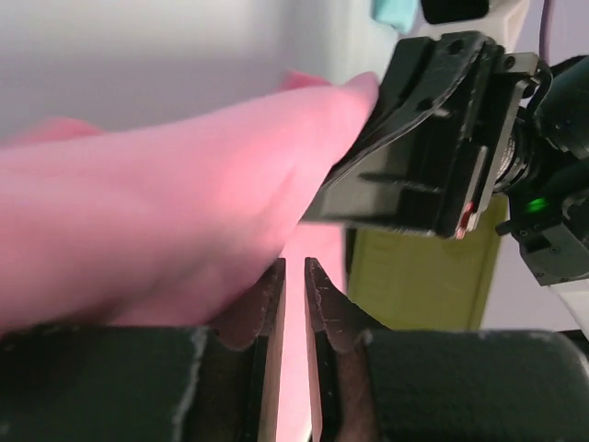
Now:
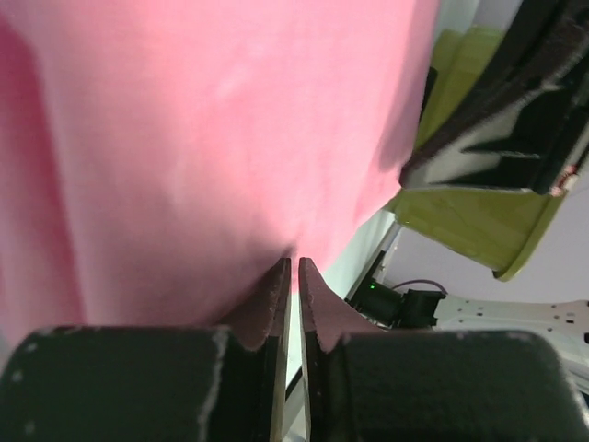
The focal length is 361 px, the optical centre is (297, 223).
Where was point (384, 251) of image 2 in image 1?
hidden
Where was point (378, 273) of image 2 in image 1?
hidden
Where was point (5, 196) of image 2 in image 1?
out of view
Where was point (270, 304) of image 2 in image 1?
on the gripper
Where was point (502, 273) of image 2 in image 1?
hidden
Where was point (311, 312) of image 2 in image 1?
on the gripper
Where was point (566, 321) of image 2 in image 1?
hidden
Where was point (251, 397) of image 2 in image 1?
on the gripper
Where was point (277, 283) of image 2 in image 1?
on the gripper
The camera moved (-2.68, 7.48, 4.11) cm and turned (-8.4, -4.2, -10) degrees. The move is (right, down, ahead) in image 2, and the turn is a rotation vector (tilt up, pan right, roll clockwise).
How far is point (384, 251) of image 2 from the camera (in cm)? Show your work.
Same point in image 1: hidden, so can't triangulate
Estimated depth ≈ 69.3 cm
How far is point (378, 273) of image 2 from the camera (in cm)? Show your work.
Same point in image 1: hidden, so can't triangulate
Estimated depth ≈ 68.5 cm
